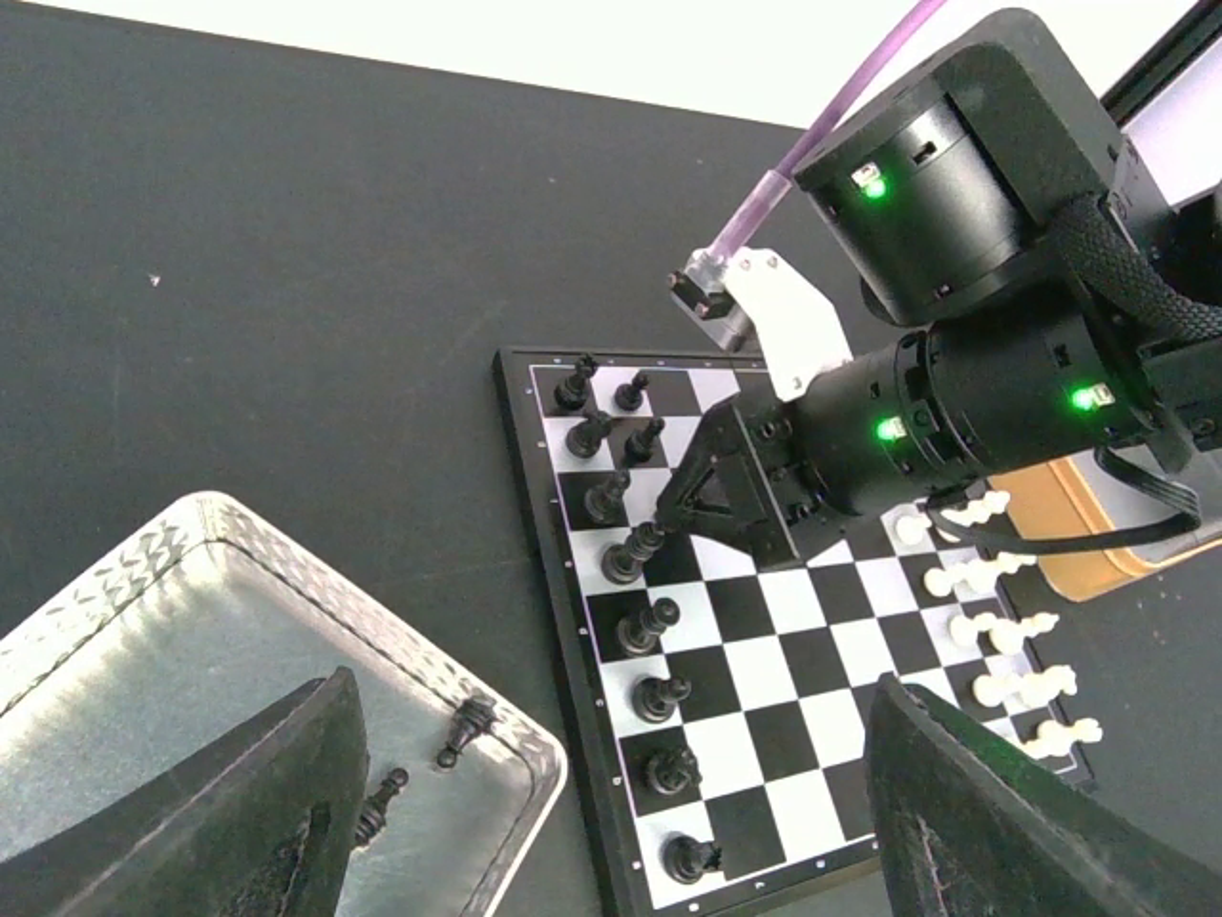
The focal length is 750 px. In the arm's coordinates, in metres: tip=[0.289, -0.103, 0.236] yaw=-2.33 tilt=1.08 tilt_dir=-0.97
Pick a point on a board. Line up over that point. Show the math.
Board: at (783, 654)
Where the gripper would land: (395, 874)
Offset right in the picture: about 0.166 m
Offset up in the picture: about 0.101 m
Picture right, in the arm's axes = (cos(yaw), sin(yaw)) = (cos(-2.33), sin(-2.33)) = (-0.688, -0.725)
Picture up, in the arm's axes = (-sin(yaw), cos(yaw)) = (0.725, -0.688)
Move = offset right * picture right + offset up * picture up = 0.166 * (-0.688, -0.725) + 0.101 * (0.725, -0.688) = (-0.041, -0.190) m
New position = tip + move = (0.289, -0.103) + (-0.041, -0.190) = (0.248, -0.293) m
Distance to move = sqrt((-0.041)^2 + (-0.190)^2) = 0.194 m
Lined up before the move (within 0.02 m)? 0.194 >= 0.02, so no
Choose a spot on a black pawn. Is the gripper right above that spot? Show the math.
Black pawn: at (638, 631)
Where the gripper would land: (395, 874)
Offset right in the picture: about 0.084 m
Offset up in the picture: about 0.096 m
Picture right, in the arm's axes = (cos(yaw), sin(yaw)) = (cos(-2.33), sin(-2.33)) = (-0.688, -0.725)
Picture up, in the arm's axes = (-sin(yaw), cos(yaw)) = (0.725, -0.688)
Move = offset right * picture right + offset up * picture up = 0.084 * (-0.688, -0.725) + 0.096 * (0.725, -0.688) = (0.012, -0.127) m
New position = tip + move = (0.289, -0.103) + (0.012, -0.127) = (0.301, -0.230) m
Distance to move = sqrt(0.012^2 + (-0.127)^2) = 0.128 m
Lined up (within 0.02 m)? 0.128 >= 0.02, so no
